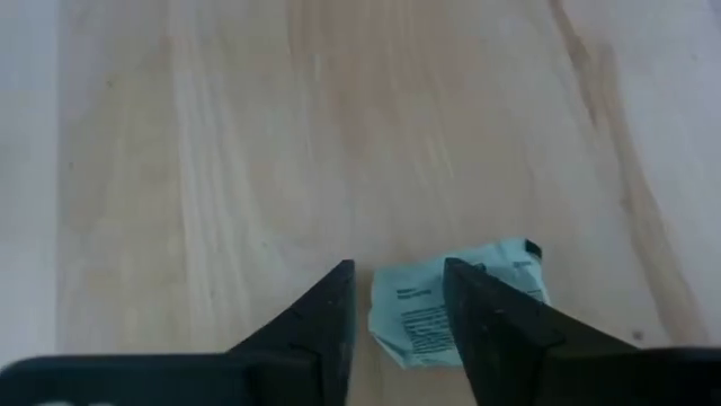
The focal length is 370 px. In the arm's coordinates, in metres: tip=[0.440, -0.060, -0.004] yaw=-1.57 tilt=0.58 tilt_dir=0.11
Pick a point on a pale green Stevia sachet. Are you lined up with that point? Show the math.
Pale green Stevia sachet: pixel (419, 315)
Where the gripper would land: (397, 270)
Error right in the picture ≈ 0.006 m
Error up in the picture ≈ -0.013 m
Picture right, in the arm's axes = (cos(yaw), sin(yaw)) = (cos(-1.57), sin(-1.57)) = (0.001, -1.000)
Picture up, in the arm's axes = (-sin(yaw), cos(yaw)) = (1.000, 0.001)
Move = error right · picture right + error up · picture up = 0.006 · (0.001, -1.000) + (-0.013) · (1.000, 0.001) = (-0.013, -0.006) m
New position = tip + move = (0.440, -0.060) + (-0.013, -0.006) = (0.427, -0.066) m
Distance to move = √((-0.013)² + (-0.006)²) = 0.014 m
Lined up (within 0.02 m)? 0.014 < 0.02, so yes
